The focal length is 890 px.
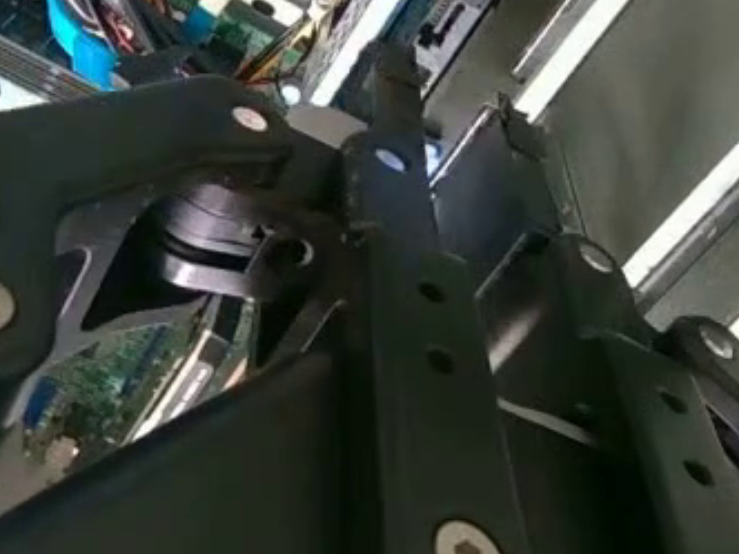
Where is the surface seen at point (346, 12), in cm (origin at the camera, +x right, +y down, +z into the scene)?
(-0.6, -7.4, 24.2)

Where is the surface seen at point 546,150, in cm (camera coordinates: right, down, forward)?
(2.9, -2.1, 14.5)

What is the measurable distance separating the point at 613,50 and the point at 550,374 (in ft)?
0.79

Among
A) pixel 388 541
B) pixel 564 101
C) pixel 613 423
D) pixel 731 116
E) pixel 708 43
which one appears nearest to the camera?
pixel 388 541

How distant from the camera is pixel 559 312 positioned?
11.0 cm

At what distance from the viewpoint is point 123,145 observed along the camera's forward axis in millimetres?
93

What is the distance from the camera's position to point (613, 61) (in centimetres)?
31.4

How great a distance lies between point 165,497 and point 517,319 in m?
0.06

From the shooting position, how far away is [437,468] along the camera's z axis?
71 mm

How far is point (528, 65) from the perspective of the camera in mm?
188

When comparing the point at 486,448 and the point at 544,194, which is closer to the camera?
the point at 486,448

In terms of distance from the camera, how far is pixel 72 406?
0.46 m

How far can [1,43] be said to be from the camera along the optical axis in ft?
1.03

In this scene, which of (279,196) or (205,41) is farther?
(205,41)

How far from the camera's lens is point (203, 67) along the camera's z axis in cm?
27.5

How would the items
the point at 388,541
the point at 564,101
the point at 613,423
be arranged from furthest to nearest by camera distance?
the point at 564,101
the point at 613,423
the point at 388,541

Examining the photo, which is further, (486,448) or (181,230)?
(181,230)

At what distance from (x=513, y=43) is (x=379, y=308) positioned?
4.56 inches

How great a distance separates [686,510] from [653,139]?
20.1cm

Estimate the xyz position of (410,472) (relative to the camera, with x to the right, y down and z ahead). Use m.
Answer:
(0.003, 0.015, 0.070)

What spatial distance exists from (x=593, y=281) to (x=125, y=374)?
362 millimetres

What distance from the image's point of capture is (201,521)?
6.6 centimetres
